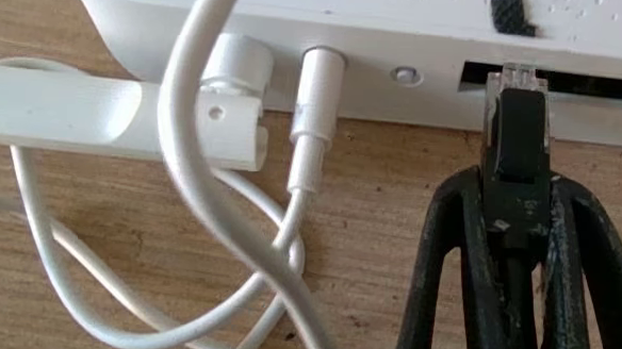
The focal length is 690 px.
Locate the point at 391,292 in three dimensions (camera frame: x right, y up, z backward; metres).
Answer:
(0.017, -0.024, -0.142)

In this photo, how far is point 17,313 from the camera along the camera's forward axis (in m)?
0.147

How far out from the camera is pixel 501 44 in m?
0.125

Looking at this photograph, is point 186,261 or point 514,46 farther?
point 186,261

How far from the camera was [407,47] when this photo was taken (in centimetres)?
13.1

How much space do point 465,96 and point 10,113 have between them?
0.272ft

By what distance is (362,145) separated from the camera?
0.522 feet

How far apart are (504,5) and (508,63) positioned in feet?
0.035

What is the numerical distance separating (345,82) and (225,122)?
0.030 m

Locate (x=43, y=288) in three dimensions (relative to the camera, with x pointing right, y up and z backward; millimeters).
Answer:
(-52, -23, -149)

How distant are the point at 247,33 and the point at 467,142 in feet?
0.180

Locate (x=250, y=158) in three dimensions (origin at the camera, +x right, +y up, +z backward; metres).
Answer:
(-0.010, 0.003, -0.128)

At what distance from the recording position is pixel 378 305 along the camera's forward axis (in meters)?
0.141

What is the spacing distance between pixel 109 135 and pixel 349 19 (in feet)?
0.152

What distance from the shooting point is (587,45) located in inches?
4.85

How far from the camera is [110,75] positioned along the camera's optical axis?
17.2 cm

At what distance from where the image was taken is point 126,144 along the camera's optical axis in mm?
128

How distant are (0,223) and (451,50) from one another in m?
0.099

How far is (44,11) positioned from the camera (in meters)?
0.181
